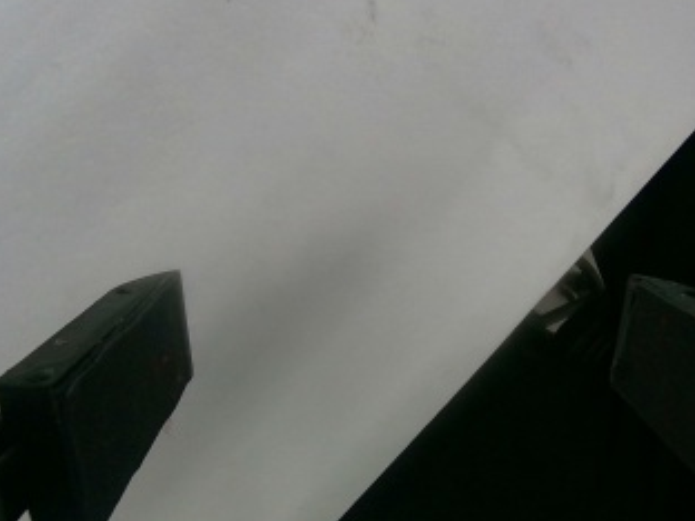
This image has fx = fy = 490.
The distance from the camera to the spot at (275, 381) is 21 cm.
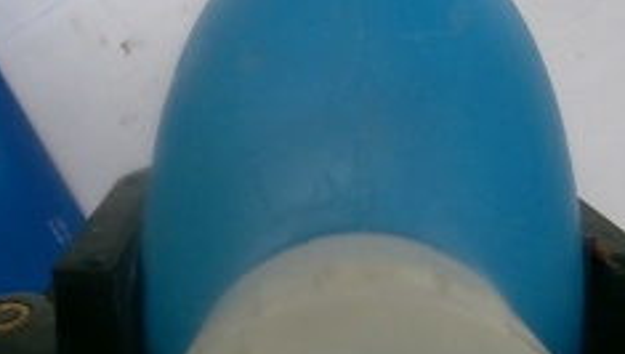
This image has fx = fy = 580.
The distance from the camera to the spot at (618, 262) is 8 cm.
